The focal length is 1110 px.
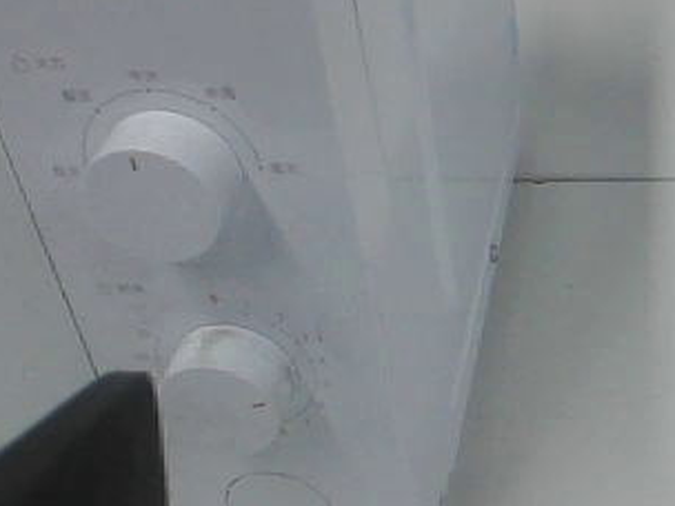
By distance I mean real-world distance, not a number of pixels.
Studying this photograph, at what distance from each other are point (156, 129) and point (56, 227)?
0.186ft

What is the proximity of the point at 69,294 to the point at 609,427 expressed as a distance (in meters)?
0.22

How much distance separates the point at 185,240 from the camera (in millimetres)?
293

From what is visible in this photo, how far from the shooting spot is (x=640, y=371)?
45.8cm

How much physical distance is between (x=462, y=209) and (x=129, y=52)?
0.604 feet

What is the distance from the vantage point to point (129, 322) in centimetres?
34.2

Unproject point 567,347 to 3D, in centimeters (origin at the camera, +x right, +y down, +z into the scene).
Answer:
(10.0, 4.1, 47.8)

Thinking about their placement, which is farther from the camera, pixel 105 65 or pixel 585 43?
pixel 585 43

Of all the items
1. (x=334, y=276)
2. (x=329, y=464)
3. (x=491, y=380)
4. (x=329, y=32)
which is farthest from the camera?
(x=491, y=380)

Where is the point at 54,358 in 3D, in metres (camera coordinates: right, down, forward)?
(-0.086, 0.032, 0.361)

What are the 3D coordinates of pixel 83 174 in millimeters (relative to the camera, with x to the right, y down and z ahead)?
(-68, -22, 310)

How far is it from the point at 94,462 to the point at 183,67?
0.617ft

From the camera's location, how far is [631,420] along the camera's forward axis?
1.440ft

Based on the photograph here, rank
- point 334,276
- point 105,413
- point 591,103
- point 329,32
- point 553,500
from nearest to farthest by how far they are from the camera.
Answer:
point 105,413 < point 329,32 < point 334,276 < point 553,500 < point 591,103

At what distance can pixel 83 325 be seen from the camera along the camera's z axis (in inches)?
13.70

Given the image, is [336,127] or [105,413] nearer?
[105,413]

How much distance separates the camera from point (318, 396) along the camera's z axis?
0.34 m

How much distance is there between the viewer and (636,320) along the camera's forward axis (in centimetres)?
48.3

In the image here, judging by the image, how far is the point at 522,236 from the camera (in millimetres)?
543

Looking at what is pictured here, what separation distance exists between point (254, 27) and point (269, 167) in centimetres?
4.1

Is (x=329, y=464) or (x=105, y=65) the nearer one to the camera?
(x=105, y=65)

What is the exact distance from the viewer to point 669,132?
0.59 meters

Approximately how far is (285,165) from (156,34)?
0.05 meters
